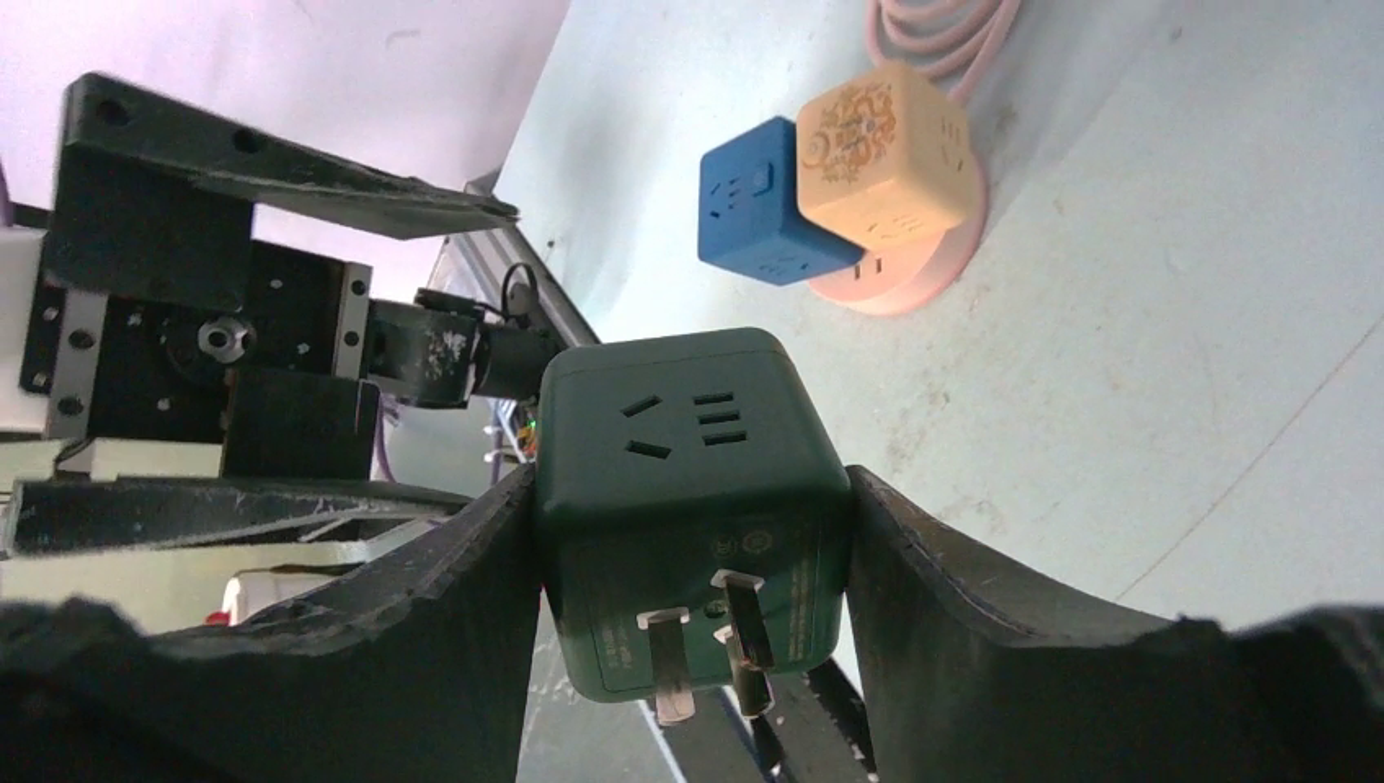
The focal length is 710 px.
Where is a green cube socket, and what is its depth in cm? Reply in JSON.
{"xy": [694, 485], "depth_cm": 12.0}
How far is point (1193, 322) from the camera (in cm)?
26.9
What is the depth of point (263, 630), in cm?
6.5
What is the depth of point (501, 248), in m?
0.718
